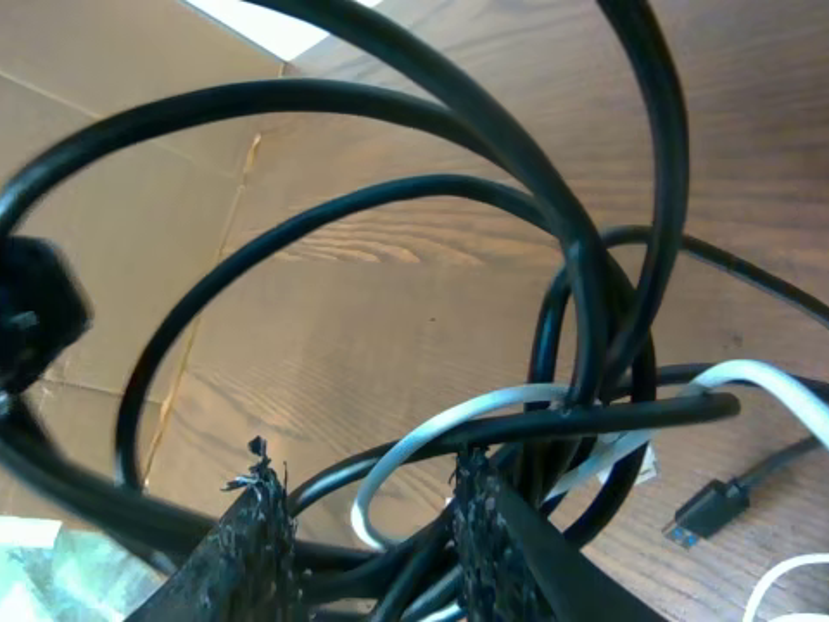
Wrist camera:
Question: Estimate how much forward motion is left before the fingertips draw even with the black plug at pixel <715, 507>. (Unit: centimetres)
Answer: About 11.7 centimetres along the axis.

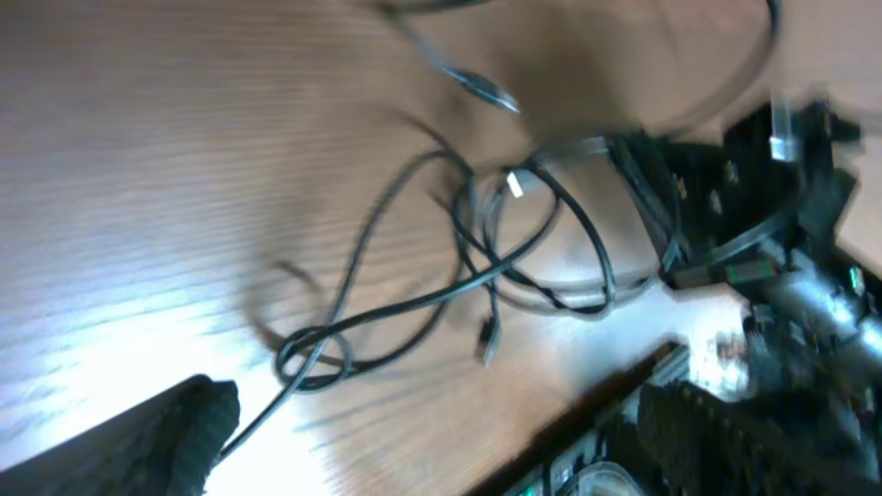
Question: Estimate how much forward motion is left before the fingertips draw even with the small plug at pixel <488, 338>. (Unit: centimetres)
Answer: About 22.7 centimetres along the axis.

